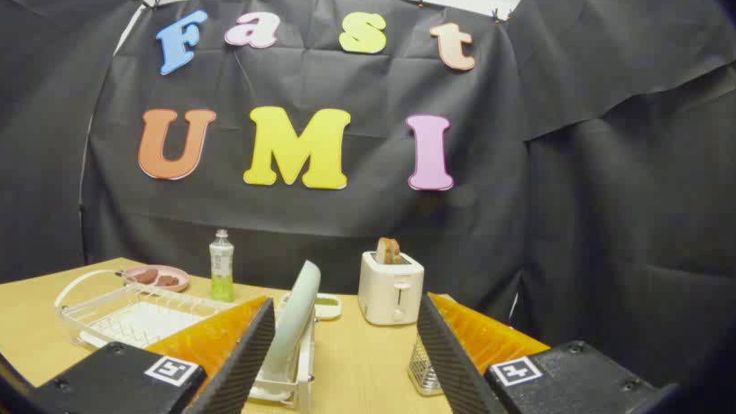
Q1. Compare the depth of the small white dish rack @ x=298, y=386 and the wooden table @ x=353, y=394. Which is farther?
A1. the wooden table

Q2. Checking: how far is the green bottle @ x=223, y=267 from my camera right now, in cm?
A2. 65.7 cm

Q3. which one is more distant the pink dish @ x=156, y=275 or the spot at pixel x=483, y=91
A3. the spot at pixel x=483, y=91

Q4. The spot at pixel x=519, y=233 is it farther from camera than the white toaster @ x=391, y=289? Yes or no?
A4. yes

